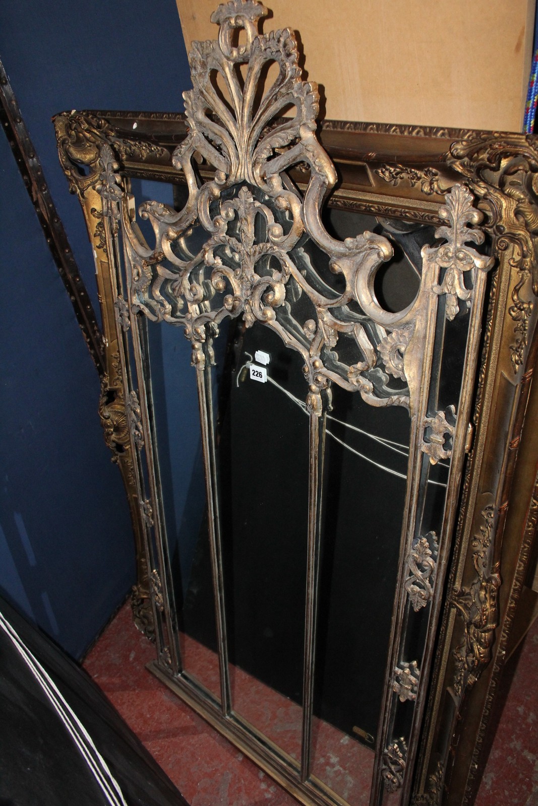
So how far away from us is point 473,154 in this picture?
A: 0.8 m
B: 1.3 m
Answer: B
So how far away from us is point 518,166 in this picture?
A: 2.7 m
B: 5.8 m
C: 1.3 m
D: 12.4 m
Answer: C
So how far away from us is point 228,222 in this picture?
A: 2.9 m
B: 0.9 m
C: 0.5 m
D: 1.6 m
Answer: D
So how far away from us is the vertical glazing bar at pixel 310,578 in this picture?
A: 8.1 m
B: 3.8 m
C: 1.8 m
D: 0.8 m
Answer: C
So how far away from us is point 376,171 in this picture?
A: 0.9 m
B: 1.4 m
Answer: B
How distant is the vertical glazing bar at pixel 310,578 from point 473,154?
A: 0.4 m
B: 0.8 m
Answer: B
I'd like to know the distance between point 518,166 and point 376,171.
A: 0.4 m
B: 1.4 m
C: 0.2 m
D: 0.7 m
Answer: C
